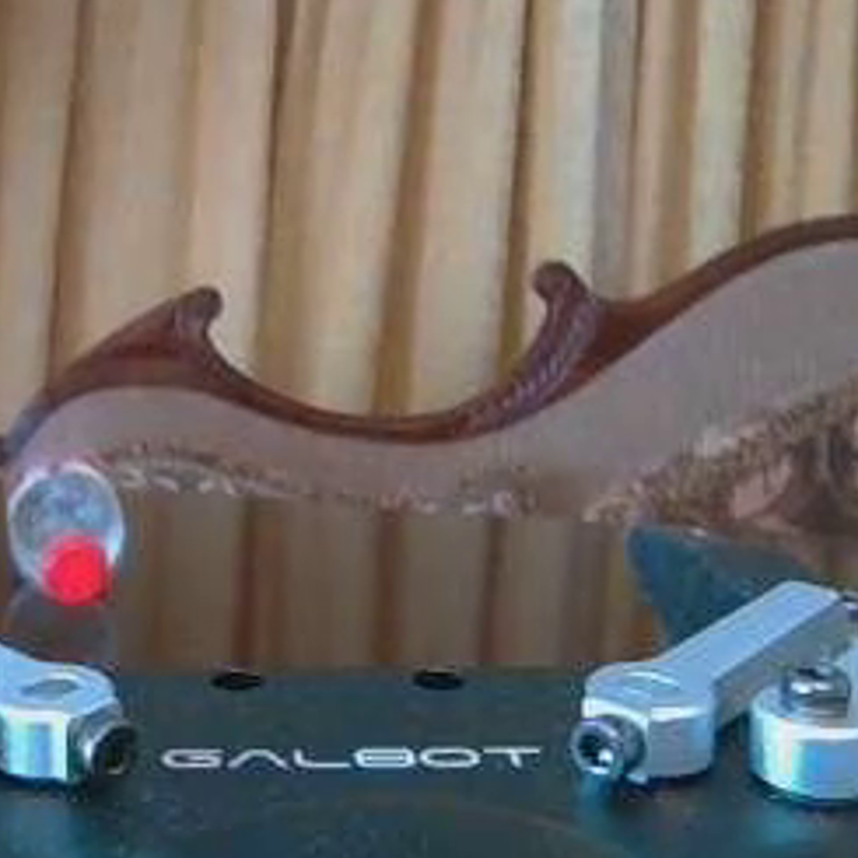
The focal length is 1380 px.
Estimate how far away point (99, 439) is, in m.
2.06
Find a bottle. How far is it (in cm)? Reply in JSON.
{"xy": [64, 513], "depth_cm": 70.0}
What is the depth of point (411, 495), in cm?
198.7
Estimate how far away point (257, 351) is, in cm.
267.7
